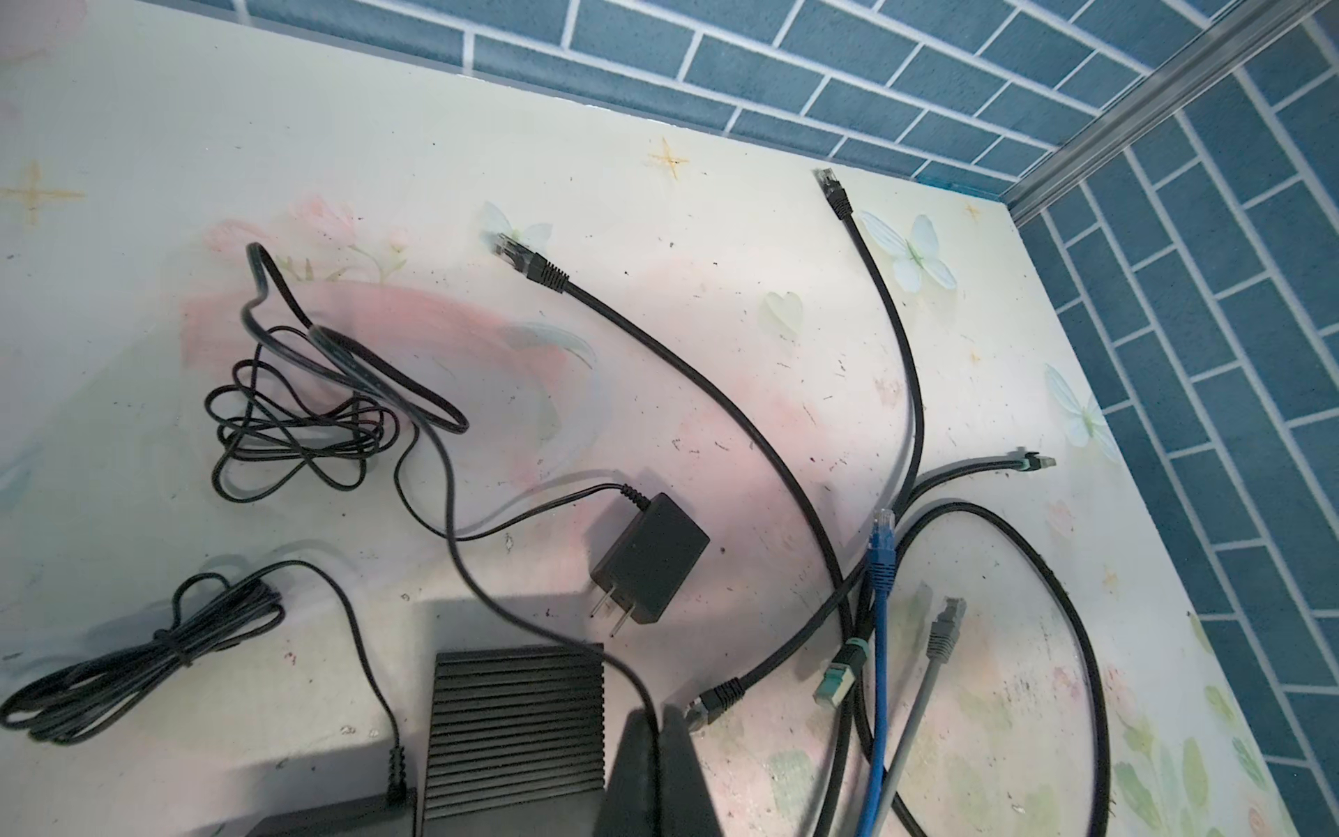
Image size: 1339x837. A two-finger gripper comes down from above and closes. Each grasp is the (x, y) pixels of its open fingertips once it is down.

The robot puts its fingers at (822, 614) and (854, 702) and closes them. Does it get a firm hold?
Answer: Yes

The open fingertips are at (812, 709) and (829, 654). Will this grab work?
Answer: No

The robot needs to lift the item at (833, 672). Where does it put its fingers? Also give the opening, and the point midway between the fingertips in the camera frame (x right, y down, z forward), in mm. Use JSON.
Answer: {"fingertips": [[796, 656], [846, 711]], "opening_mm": 41, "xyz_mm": [95, 118, 261]}

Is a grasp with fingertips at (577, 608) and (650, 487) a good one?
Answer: Yes

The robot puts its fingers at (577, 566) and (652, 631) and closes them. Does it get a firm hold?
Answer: Yes

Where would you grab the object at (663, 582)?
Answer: [[596, 525], [678, 608]]

